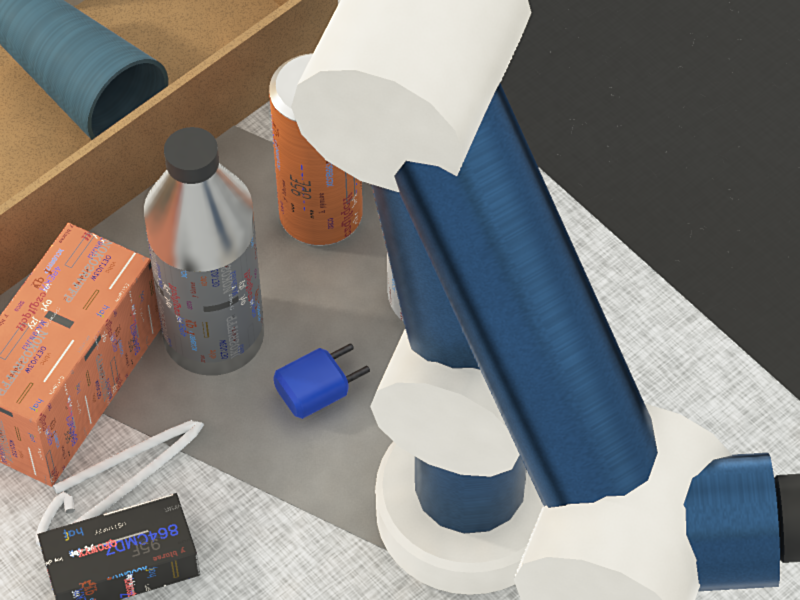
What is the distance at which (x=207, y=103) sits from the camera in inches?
64.80

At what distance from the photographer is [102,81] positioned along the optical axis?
1608 mm

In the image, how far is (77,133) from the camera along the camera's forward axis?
1.681 m

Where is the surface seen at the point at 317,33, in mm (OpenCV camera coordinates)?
(-54, -174, 1689)

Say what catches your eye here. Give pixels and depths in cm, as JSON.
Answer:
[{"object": "plug", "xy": [314, 381], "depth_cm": 155.1}, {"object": "bottle", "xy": [204, 258], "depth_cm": 147.6}]

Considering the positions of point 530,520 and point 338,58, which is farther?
point 530,520

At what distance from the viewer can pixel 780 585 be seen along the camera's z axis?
4.917ft

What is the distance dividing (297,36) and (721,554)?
58.5cm

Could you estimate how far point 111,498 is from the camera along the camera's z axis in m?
1.526

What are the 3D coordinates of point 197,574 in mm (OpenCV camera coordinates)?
(-118, 159, 1502)

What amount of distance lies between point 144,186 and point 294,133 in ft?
0.520

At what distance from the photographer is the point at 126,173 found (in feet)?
5.346

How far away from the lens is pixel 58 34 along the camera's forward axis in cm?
163.8

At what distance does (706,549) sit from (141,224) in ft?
1.817

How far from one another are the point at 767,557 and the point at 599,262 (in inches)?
17.31

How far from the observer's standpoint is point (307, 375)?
1554 mm

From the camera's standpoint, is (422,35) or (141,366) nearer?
(422,35)

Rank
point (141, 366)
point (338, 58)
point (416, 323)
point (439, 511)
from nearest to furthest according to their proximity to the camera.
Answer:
point (338, 58)
point (416, 323)
point (439, 511)
point (141, 366)
